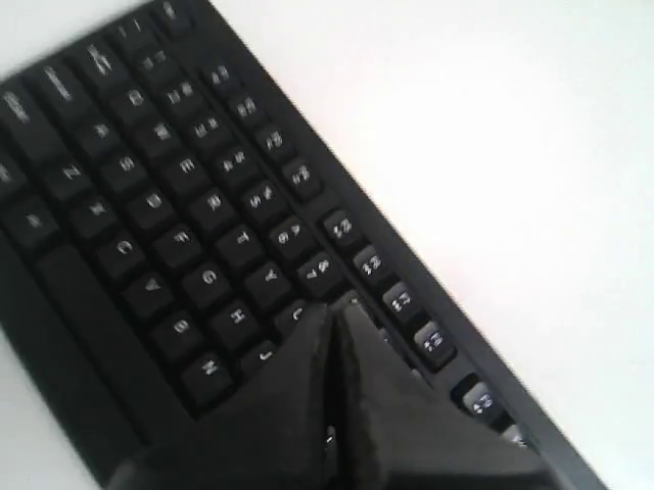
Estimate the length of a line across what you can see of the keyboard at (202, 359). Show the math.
True size ≈ 14.3 cm
Edge pixels: (82, 456), (381, 215)
Size in pixels = √((381 - 82)² + (456 - 215)²) = 384 px
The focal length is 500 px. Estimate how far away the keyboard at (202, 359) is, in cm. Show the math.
Depth = focal length · true size / size in pixels = 500 · 14.3 / 384 = 18.6 cm
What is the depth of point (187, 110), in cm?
21.1
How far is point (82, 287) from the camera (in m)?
0.189
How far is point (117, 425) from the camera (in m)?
0.180
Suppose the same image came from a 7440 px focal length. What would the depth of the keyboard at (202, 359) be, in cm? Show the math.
Depth = focal length · true size / size in pixels = 7440 · 14.3 / 384 = 277.1 cm
